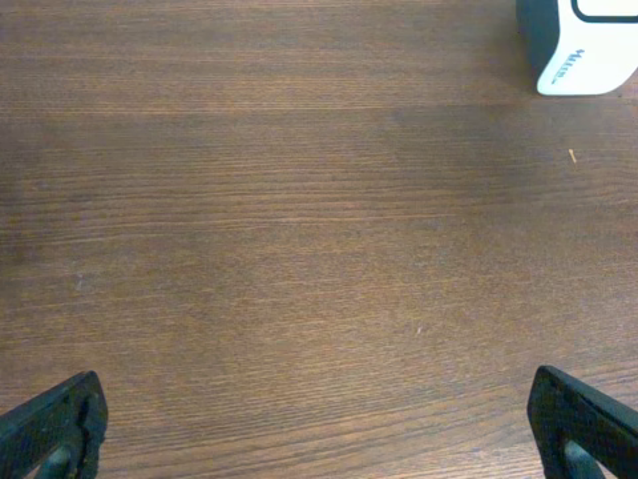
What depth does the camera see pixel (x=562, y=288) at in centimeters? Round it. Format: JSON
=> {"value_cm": 33}
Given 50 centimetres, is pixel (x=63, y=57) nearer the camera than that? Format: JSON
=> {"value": true}
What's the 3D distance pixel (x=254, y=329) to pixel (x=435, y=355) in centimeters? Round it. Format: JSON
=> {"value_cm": 13}
